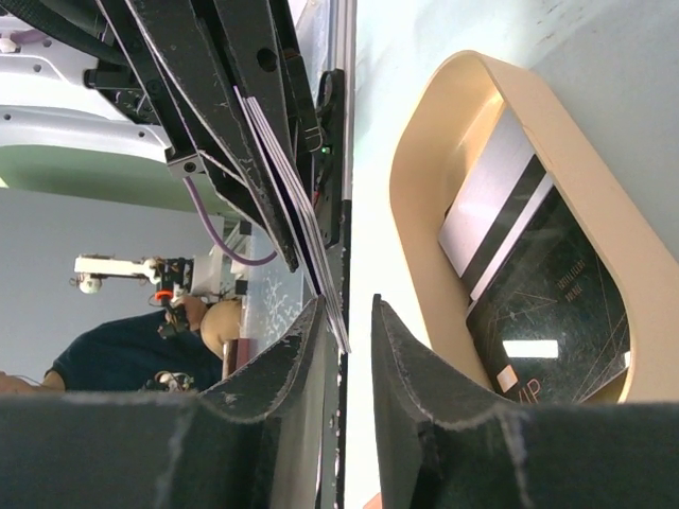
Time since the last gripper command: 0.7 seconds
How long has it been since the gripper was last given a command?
0.7 seconds
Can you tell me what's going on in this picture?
A dark gripper is above a pale work surface with a beige bin holding a flat, dark, card-like item, next to black machinery holding thin flat pieces, with a person in a dark top in the background.
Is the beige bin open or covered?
Open
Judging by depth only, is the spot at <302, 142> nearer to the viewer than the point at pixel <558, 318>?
no
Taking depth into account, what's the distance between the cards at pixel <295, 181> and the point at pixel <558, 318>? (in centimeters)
11.6 centimeters
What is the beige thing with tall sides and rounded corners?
A plastic bin
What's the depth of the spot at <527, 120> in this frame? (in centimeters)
17.7 centimeters
